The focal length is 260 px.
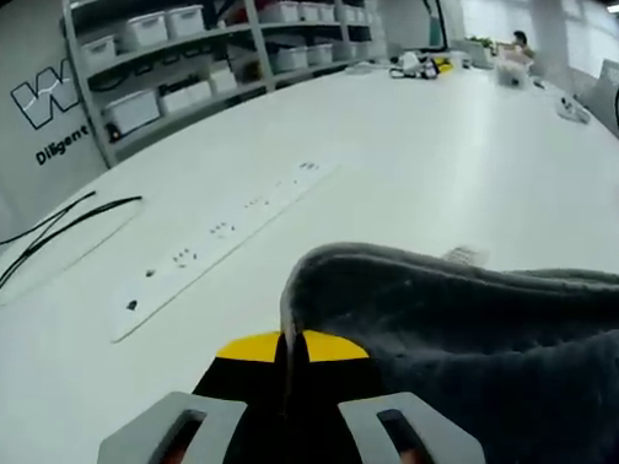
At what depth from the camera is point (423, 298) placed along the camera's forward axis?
4.77 inches

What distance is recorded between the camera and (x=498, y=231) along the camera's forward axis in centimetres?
16.0

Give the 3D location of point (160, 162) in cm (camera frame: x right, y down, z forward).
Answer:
(-29.8, -13.7, 44.8)

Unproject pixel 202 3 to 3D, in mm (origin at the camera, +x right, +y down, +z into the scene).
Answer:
(-1046, -2330, 1708)

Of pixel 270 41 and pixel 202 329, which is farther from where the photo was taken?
pixel 270 41

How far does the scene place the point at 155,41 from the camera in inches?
46.76

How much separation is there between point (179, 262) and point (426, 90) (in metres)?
0.684

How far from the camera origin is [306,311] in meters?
0.127

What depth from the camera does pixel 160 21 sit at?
1121 mm

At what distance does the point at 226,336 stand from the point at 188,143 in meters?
0.512

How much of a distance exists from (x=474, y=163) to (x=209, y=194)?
0.999 feet

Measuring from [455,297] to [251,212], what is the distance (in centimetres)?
18.2

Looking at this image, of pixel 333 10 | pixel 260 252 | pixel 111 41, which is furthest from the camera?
pixel 333 10

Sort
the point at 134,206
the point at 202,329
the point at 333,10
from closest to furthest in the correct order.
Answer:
the point at 202,329
the point at 134,206
the point at 333,10

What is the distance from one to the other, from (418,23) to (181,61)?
177.74 inches

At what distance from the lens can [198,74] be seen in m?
2.084

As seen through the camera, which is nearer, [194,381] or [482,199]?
[194,381]

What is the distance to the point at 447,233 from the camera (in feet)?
0.557

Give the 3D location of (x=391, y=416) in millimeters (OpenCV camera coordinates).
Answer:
(24, 51, 57)

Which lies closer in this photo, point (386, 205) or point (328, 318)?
point (328, 318)

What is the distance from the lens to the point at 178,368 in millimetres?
121

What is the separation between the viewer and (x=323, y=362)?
0.261 feet

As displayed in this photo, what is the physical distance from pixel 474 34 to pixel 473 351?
6100mm
